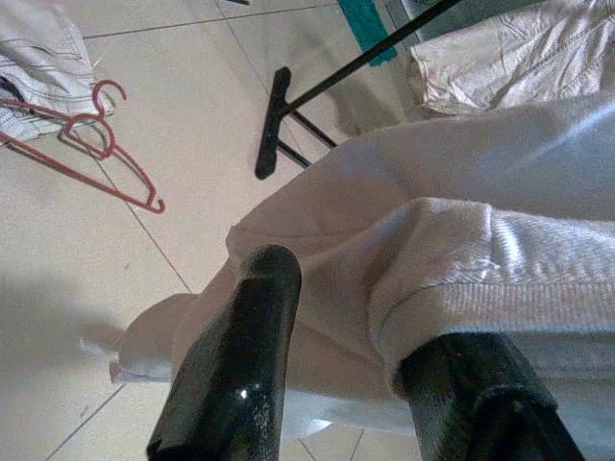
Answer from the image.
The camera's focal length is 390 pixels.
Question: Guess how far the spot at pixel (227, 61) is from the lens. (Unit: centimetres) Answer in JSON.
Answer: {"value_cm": 99.4}

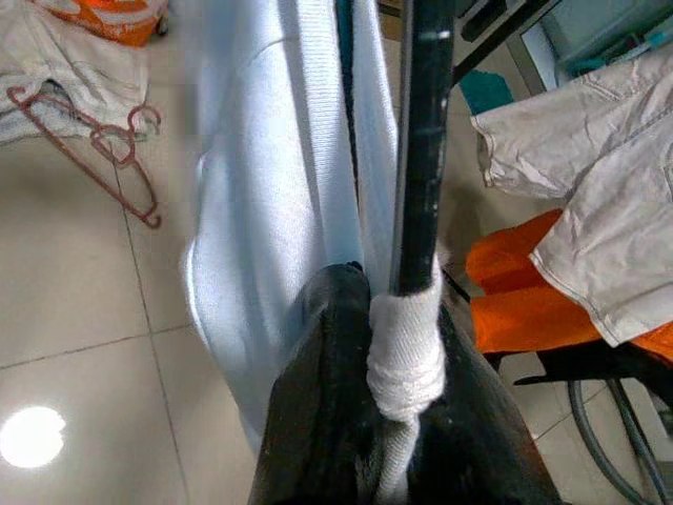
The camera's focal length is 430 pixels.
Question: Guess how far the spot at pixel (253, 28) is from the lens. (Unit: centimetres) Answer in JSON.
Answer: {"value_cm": 10.3}

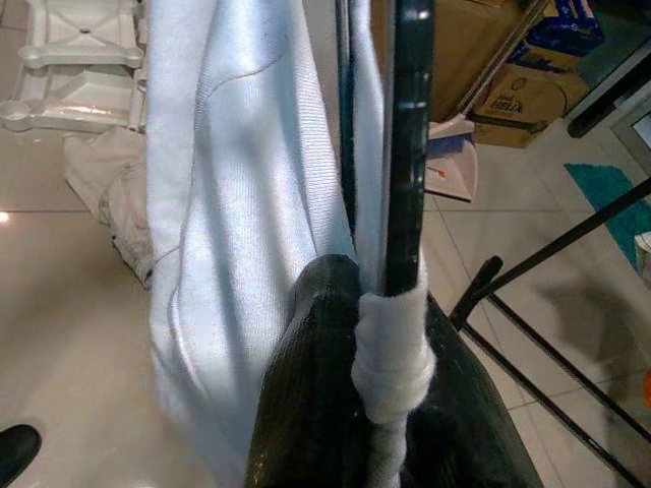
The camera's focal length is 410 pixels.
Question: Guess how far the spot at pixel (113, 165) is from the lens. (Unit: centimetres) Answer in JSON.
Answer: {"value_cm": 88.2}

